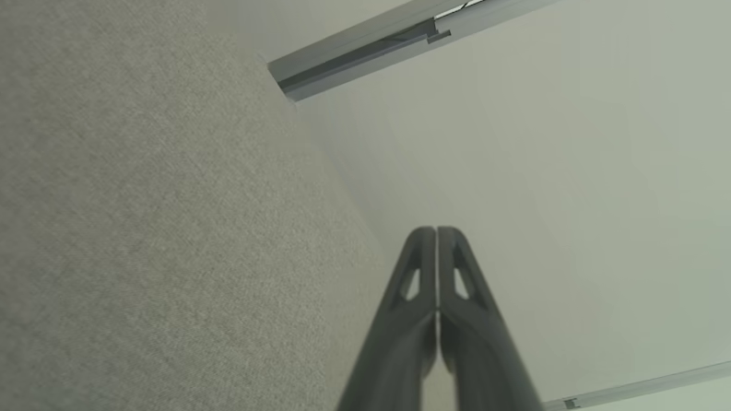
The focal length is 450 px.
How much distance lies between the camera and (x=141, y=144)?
0.719 feet

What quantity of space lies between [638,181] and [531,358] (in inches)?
19.71

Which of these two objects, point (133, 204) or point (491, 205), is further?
point (491, 205)

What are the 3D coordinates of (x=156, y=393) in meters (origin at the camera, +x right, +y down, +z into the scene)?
(-0.078, 0.071, 0.184)

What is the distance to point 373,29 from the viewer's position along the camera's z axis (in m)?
0.638

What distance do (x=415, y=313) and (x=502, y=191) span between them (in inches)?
28.48

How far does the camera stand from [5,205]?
0.158m

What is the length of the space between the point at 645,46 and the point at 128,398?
2.305 feet

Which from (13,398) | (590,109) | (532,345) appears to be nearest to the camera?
(13,398)

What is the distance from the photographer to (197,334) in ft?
0.694

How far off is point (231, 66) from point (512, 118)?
0.481 m

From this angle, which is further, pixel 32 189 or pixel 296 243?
pixel 296 243

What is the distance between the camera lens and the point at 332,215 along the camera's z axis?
0.400 m

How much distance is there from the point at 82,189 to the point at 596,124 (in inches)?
26.83

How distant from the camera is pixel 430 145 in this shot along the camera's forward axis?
73.5cm

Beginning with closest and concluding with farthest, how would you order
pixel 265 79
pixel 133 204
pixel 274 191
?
pixel 133 204, pixel 274 191, pixel 265 79

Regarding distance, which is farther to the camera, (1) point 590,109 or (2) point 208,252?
(1) point 590,109

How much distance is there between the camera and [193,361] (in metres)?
0.204

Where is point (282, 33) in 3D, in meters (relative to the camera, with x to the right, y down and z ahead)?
(-0.111, -0.240, 0.653)

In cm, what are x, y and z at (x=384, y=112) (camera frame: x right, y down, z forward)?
(3.3, -14.7, 71.6)

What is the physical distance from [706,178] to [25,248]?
0.860m

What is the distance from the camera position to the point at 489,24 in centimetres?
61.1

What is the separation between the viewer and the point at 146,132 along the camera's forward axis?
8.85 inches
